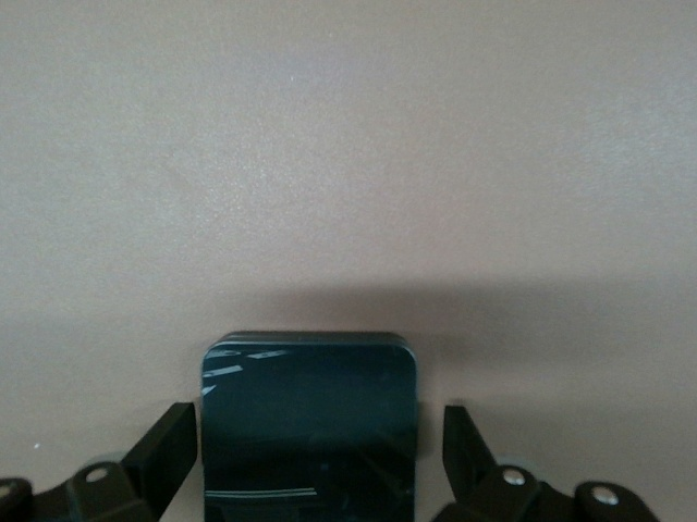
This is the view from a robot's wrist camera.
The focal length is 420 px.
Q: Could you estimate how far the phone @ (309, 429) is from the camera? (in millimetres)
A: Looking through the camera, the phone @ (309, 429) is about 139 millimetres away.
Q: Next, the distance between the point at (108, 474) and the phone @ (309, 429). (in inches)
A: Straight-line distance, the point at (108, 474) to the phone @ (309, 429): 2 inches.
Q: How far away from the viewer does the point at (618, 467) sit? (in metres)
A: Along the camera's viewing axis, the point at (618, 467) is 0.16 metres out.
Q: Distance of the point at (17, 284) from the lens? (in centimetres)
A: The distance from the camera to the point at (17, 284) is 15 centimetres.
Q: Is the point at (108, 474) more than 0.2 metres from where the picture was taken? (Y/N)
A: N
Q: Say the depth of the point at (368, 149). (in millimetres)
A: The point at (368, 149) appears at a camera distance of 151 millimetres.
